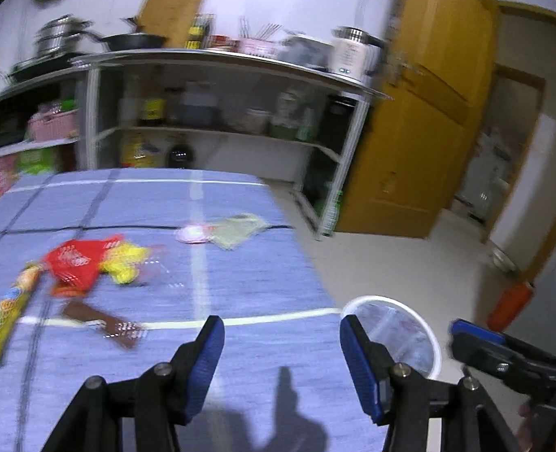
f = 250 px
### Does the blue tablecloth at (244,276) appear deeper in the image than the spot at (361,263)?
no

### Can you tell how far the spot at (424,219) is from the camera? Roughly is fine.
1.43 m

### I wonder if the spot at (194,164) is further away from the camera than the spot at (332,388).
yes

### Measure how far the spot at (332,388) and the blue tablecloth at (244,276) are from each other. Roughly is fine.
0.15 m

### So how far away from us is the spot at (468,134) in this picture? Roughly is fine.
1.14 m

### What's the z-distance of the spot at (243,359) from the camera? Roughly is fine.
0.18 m

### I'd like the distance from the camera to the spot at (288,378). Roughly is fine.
0.18 m

